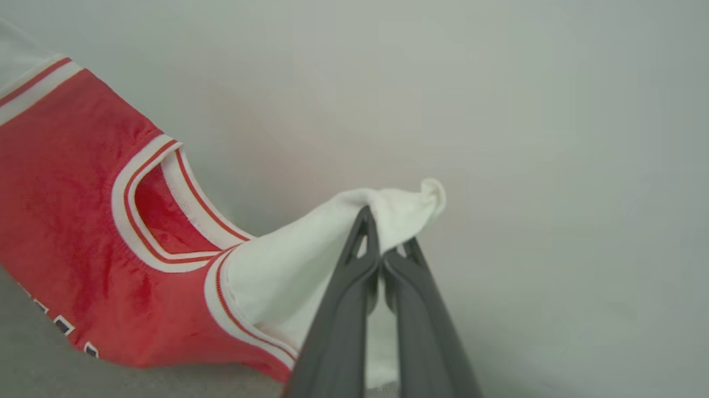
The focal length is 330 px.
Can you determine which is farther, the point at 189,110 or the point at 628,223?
the point at 189,110

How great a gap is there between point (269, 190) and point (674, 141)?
42.7cm

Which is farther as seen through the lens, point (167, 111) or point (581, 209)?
point (167, 111)

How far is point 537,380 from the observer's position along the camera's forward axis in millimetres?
360

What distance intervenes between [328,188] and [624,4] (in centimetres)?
31.7

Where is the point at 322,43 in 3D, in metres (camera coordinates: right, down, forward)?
(-0.030, -0.147, 0.308)

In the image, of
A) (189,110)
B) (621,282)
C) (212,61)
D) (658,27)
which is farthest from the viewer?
(189,110)

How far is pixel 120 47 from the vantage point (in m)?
0.423

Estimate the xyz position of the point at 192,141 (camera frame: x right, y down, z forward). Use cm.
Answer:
(-22.2, -8.0, 46.3)

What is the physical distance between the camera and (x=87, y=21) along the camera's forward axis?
0.422 metres

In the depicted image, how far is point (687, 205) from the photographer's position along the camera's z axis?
248 millimetres

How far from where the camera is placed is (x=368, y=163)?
360mm

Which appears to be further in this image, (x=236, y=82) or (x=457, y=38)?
(x=236, y=82)

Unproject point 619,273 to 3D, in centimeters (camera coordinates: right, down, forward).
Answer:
(26.5, 7.5, 30.6)

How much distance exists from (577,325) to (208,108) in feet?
1.663

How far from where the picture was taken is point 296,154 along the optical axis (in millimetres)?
397

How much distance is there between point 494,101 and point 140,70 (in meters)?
0.433

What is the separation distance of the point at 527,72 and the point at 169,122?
44.3 centimetres

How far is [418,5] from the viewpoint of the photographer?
257 millimetres

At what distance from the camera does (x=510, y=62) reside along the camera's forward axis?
25.1 cm

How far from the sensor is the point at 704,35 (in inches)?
7.51

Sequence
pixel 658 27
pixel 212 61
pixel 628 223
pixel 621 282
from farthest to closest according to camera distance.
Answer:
pixel 212 61
pixel 621 282
pixel 628 223
pixel 658 27

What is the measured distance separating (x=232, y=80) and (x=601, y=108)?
1.190 feet
